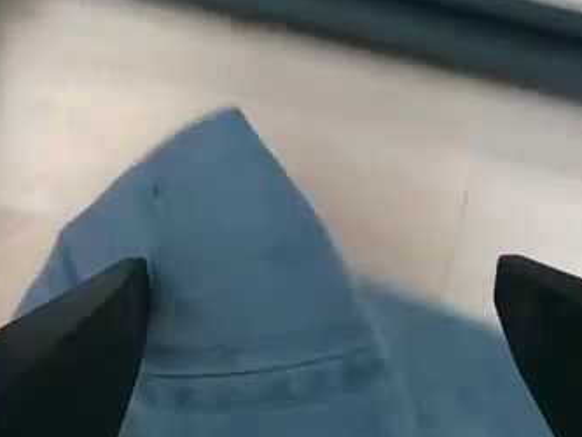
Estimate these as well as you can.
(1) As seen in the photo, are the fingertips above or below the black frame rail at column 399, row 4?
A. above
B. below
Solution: B. below
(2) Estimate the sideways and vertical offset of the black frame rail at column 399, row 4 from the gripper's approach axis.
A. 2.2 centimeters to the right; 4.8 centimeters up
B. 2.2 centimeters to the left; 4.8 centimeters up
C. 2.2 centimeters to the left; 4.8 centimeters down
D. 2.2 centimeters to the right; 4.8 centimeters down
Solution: A. 2.2 centimeters to the right; 4.8 centimeters up
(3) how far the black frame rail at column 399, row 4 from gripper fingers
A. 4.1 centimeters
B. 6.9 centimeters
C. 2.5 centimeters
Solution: B. 6.9 centimeters
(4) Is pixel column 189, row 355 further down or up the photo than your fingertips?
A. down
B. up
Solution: A. down
